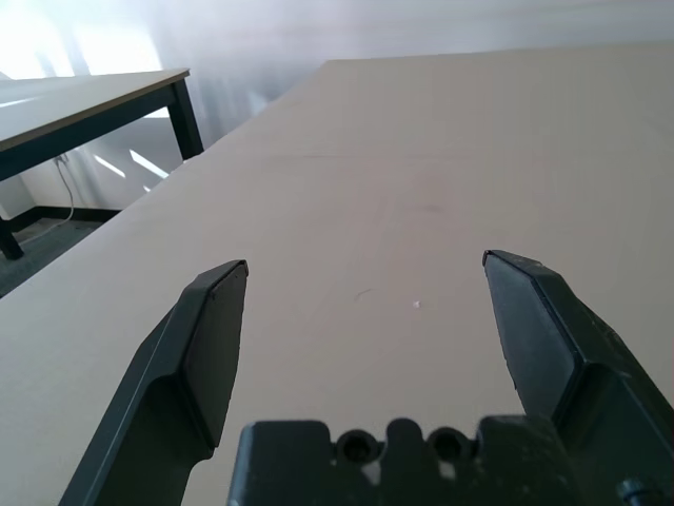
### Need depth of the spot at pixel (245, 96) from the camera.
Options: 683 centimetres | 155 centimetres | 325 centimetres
155 centimetres

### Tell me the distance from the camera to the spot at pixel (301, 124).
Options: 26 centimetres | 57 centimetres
57 centimetres

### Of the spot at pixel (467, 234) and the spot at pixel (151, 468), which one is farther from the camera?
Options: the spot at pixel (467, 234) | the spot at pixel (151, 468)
the spot at pixel (467, 234)

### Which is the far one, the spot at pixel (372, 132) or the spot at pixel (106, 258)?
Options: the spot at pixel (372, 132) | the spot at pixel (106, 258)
the spot at pixel (372, 132)

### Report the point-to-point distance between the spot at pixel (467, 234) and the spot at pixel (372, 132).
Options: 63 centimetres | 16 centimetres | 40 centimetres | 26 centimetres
26 centimetres

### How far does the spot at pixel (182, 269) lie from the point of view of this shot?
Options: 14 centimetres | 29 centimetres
29 centimetres

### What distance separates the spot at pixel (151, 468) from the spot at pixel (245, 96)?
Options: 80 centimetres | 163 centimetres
163 centimetres

